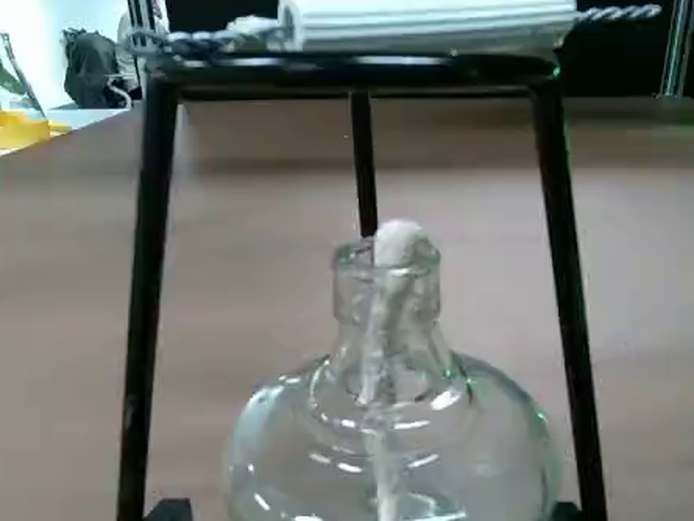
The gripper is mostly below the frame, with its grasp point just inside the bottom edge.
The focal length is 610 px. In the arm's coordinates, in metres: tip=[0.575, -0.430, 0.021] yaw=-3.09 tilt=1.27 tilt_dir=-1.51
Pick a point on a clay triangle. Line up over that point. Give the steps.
Clay triangle: pixel (428, 16)
Where the gripper would land: (373, 509)
Offset right in the image ~ 0.016 m
Offset up in the image ~ -0.006 m, after correcting for the viewing angle (in raw pixels, the point is above the landing spot)
Image right, in the arm's axes = (cos(yaw), sin(yaw)) = (cos(-3.09), sin(-3.09)) = (-0.999, -0.052)
Image up, in the arm's axes = (-sin(yaw), cos(yaw)) = (0.052, -0.999)
Move = offset right * image right + offset up * image up = 0.016 * (-0.999, -0.052) + (-0.006) * (0.052, -0.999) = (-0.016, 0.005) m
Target = tip + move = (0.575, -0.430) + (-0.016, 0.005) = (0.559, -0.425) m
Length of the move = sqrt((-0.016)**2 + 0.005**2) = 0.017 m
Lined up before moving (within 0.02 m)? 0.017 < 0.02, so yes
